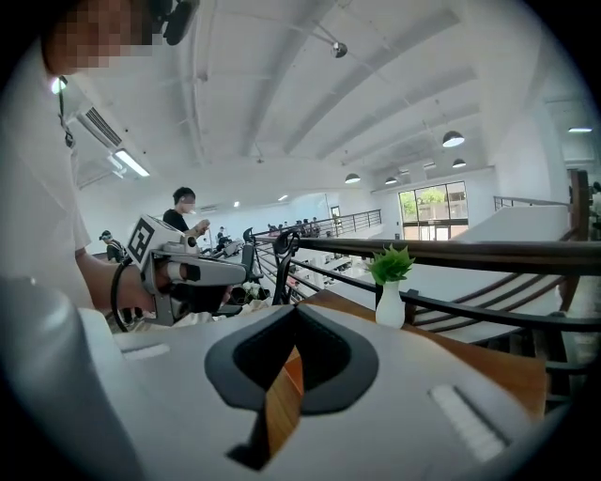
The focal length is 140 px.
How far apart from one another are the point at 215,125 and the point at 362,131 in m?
4.054

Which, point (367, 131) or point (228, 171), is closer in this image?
point (367, 131)

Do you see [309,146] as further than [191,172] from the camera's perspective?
Yes

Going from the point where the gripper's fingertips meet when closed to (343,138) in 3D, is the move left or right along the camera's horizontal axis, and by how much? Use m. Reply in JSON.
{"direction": "right", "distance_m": 1.587}

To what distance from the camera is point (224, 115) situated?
232.4 centimetres

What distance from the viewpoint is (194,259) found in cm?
16.2

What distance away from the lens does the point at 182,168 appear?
11.835 feet

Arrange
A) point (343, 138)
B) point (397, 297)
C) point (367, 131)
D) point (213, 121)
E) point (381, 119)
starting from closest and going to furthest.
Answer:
1. point (397, 297)
2. point (213, 121)
3. point (381, 119)
4. point (367, 131)
5. point (343, 138)

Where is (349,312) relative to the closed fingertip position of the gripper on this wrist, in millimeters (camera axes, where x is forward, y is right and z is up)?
(471, 247, -285)

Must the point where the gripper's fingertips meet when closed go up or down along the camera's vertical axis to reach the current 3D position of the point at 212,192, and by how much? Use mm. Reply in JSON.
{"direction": "up", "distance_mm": 1627}

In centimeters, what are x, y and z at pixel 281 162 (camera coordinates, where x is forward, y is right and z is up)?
(491.4, -57.0, 280.0)

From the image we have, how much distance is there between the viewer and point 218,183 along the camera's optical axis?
4367 mm

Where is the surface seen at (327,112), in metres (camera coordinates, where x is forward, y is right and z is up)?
(2.761, 0.743, 3.038)

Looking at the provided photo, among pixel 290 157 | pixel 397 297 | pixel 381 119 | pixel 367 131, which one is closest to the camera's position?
pixel 397 297

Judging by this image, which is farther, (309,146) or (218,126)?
(309,146)

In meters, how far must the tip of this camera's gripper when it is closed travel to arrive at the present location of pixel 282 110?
3.999

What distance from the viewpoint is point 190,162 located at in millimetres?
3459

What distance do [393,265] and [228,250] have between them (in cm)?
278.5

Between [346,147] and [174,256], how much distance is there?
19.395ft

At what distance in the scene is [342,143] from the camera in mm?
4256

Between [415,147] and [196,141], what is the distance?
723.1 centimetres

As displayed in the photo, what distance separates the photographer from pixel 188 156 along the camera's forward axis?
3167 mm

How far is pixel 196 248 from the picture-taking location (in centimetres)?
22.9

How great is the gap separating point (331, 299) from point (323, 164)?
5896 millimetres

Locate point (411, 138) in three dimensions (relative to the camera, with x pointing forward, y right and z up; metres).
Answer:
(3.550, 4.005, 3.444)

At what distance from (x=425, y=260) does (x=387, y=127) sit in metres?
5.114

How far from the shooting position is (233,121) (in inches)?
103.04
